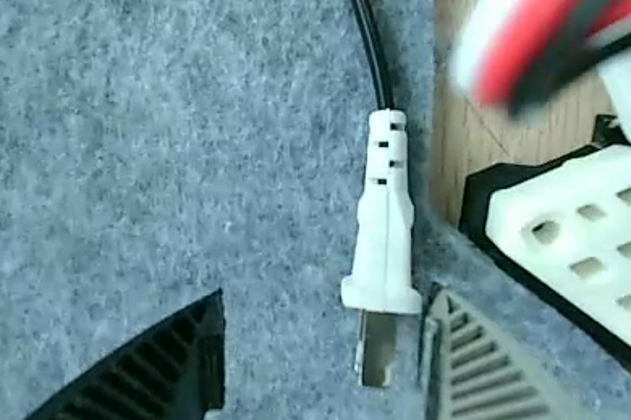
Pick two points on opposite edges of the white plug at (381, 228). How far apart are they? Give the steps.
Actual size ≈ 3.8 cm
Edge pixels: (381, 110), (381, 312)
Apparent size = 312 - 110 = 202 px
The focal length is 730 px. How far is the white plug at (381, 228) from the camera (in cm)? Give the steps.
Distance from the camera = focal length * actual size / apparent size = 730 * 3.8 / 202 = 13.7 cm
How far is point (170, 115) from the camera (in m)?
0.15
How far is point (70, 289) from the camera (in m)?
0.16
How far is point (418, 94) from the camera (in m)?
0.15
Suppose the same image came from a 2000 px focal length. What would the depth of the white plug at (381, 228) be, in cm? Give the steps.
Distance from the camera = focal length * actual size / apparent size = 2000 * 3.8 / 202 = 37.6 cm
